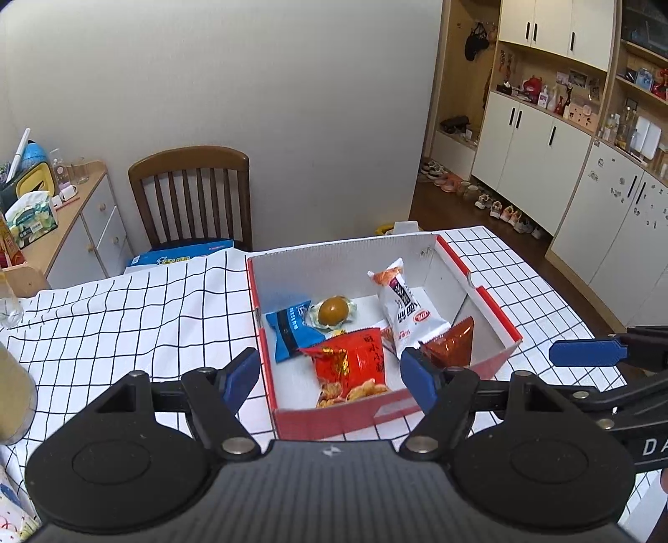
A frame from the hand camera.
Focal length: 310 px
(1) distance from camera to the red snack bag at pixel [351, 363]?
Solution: About 323 millimetres.
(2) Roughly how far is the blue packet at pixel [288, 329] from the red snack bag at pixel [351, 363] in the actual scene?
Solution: About 102 millimetres.
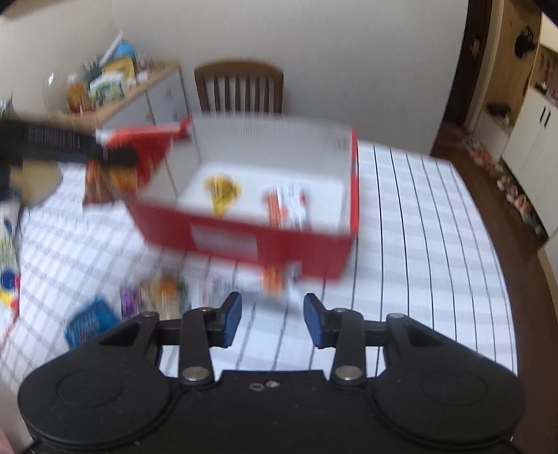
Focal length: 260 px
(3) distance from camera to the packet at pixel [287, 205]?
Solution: About 354 millimetres.
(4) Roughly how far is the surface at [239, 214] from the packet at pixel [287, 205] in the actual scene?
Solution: About 78 millimetres.
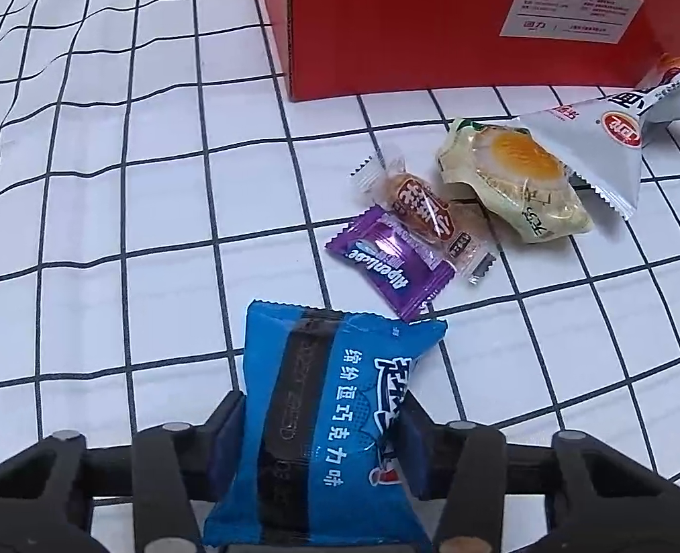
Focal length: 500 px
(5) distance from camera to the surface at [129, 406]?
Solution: About 161 millimetres.
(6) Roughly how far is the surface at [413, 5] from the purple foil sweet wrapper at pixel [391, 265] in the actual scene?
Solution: About 110 millimetres.
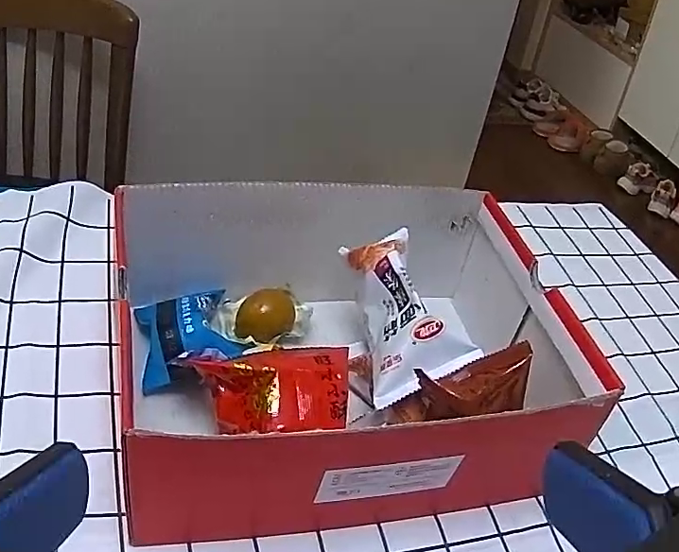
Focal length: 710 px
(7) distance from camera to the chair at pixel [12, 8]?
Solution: About 988 millimetres.
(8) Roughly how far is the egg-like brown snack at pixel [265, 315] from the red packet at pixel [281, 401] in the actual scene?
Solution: About 115 millimetres.
